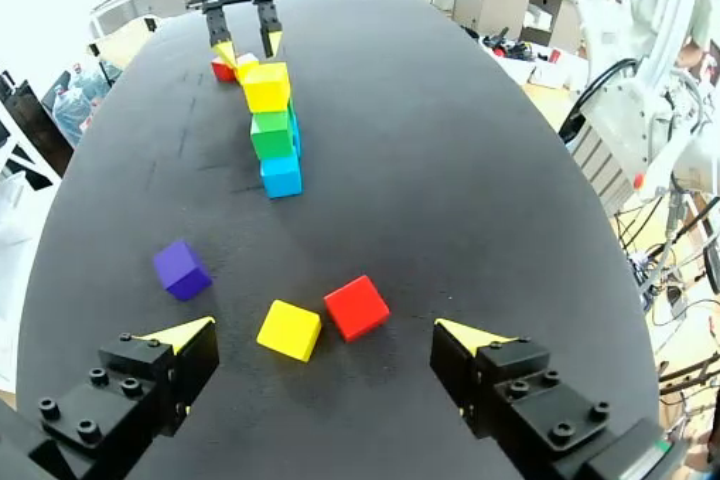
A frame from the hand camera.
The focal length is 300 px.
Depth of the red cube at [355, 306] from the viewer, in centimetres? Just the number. 17.8
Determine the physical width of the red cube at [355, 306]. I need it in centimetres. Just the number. 3.3
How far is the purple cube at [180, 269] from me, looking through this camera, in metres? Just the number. 0.196
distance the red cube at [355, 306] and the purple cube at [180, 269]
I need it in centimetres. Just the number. 12.6
